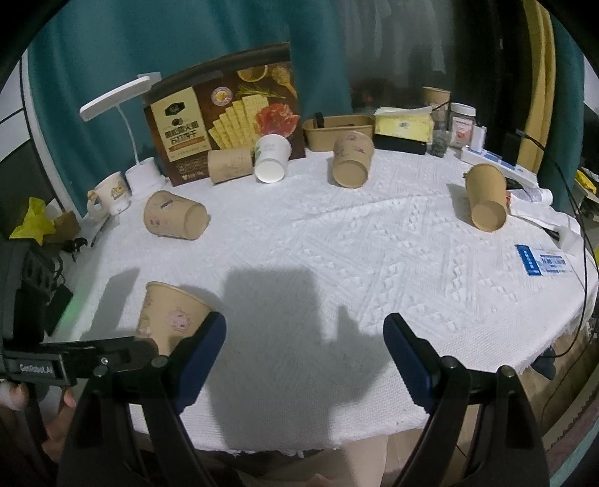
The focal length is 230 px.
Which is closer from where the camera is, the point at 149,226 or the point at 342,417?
the point at 342,417

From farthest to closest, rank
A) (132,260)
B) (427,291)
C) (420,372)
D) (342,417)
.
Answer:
(132,260)
(427,291)
(342,417)
(420,372)

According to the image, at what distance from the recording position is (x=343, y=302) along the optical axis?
20.8 cm

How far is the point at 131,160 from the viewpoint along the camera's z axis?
0.498m

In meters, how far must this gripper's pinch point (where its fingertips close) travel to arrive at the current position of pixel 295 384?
0.075

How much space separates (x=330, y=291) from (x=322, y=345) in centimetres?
5.7

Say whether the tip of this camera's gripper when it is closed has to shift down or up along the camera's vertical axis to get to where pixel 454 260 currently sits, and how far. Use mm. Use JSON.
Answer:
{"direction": "up", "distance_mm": 26}

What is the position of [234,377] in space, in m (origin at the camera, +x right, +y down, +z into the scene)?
(-0.058, 0.107, 0.168)

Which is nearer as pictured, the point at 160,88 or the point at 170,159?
the point at 160,88

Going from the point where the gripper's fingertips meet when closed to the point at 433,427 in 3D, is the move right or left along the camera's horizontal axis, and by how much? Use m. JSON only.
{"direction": "right", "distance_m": 0.035}

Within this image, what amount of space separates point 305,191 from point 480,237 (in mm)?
271

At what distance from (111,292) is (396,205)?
0.444 meters

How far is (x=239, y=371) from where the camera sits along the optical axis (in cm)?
17.2

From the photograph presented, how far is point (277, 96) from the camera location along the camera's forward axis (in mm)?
371

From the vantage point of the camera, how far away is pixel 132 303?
23.6cm

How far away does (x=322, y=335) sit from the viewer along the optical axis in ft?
0.616

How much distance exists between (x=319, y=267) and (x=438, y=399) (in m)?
0.194

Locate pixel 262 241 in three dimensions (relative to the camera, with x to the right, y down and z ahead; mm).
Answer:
(-50, -13, 287)

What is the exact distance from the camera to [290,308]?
0.697ft

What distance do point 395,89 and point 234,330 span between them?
118.0 centimetres

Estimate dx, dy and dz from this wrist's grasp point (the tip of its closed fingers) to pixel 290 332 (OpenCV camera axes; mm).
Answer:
(-12, 35, 65)

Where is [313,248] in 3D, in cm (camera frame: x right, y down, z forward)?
(1.2, -0.3, 26.4)

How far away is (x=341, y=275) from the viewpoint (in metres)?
0.231

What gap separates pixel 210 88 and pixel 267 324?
1.422 feet

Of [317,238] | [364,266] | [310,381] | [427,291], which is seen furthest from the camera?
[317,238]

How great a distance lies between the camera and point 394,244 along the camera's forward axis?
9.82 inches

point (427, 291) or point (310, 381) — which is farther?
point (427, 291)
